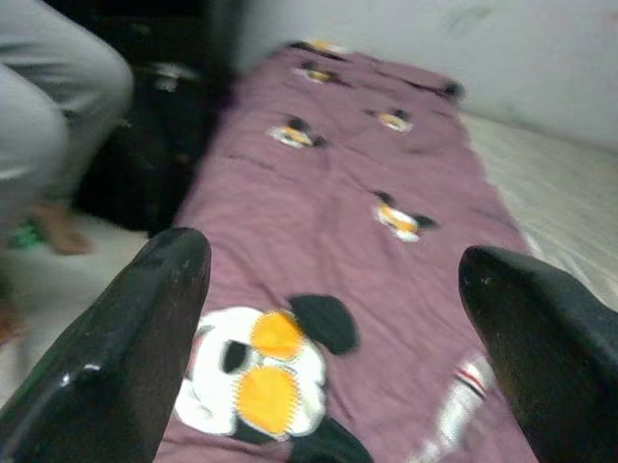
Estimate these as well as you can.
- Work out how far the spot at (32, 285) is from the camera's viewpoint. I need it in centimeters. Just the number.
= 94.5
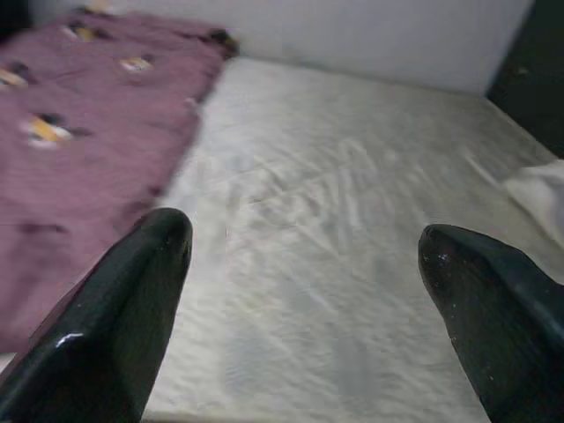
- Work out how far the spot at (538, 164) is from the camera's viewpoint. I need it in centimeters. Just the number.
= 106.3
